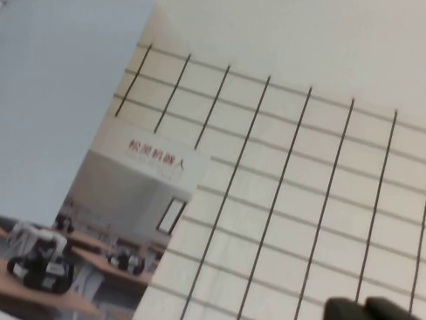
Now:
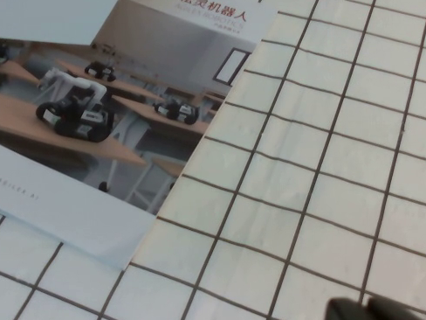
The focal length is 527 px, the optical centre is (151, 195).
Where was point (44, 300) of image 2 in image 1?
out of view
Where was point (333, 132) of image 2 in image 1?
[252, 279]
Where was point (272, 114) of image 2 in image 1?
[204, 262]
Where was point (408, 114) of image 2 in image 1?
[311, 261]
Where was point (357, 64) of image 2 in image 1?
[274, 212]
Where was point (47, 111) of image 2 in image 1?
[16, 265]
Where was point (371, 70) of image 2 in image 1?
[285, 218]
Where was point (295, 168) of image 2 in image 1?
[221, 313]
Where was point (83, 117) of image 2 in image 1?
[47, 270]
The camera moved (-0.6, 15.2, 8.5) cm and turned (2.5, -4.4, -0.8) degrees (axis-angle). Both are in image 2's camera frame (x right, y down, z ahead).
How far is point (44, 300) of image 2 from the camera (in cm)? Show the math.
Same point in image 1: out of view, so can't triangulate
Estimated depth ≈ 34.1 cm
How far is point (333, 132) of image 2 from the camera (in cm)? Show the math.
Same point in image 1: (252, 279)
Lens distortion: small
Without the rotation = (252, 279) rotated by (-2.5, 4.4, 0.8) degrees = (294, 306)
Shift in y = 306 - 132 = 174 px
Pixels from centre = 306 - 195 = 111 px
Depth = (focal length * move down - pixels from centre * move ahead) / shift = (527 * 15.2 - 111 * 8.5) / 174 = (8010.4 - 943.5) / 174 = 7066.9 / 174 = 40.6 cm
